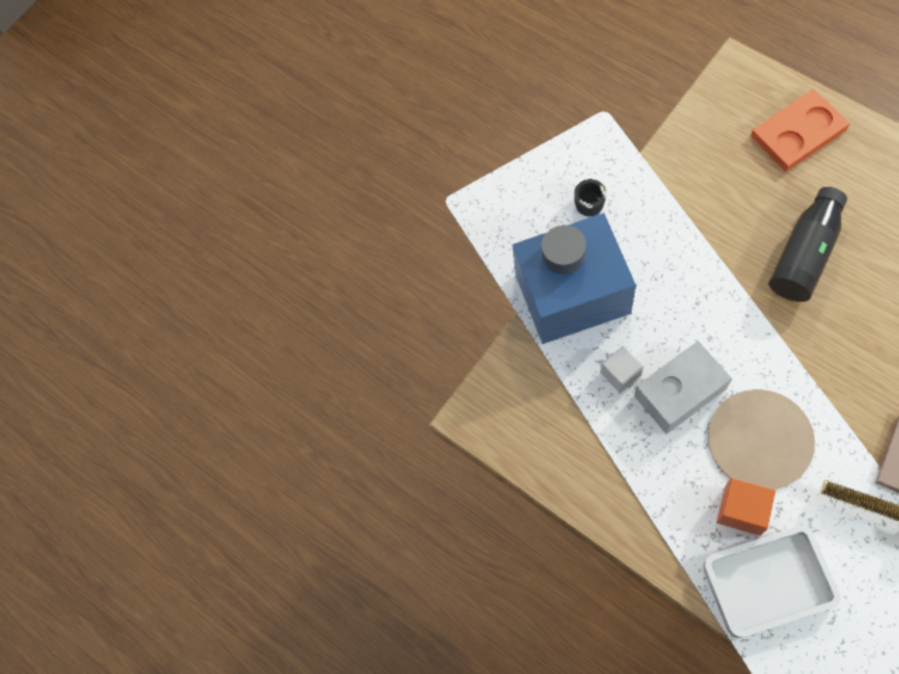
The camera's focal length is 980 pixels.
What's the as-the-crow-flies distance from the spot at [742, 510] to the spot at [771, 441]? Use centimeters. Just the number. 9.0
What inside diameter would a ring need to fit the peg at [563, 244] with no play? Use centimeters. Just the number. 4.2
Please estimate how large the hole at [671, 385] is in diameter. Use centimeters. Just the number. 2.0
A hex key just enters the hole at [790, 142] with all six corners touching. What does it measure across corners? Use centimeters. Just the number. 2.9
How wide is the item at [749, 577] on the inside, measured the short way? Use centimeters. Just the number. 6.5
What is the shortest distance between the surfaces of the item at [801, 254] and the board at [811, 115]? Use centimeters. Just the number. 4.4
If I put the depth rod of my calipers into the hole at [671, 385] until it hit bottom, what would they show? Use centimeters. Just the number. 0.4
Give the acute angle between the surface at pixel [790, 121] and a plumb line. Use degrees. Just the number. 90
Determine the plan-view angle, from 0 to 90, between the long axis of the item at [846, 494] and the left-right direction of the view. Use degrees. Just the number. 22
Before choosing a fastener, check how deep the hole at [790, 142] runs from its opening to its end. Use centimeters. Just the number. 0.5
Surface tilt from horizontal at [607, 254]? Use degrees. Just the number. 0
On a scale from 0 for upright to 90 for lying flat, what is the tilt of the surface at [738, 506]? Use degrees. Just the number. 90
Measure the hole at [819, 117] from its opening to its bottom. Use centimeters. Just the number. 0.5
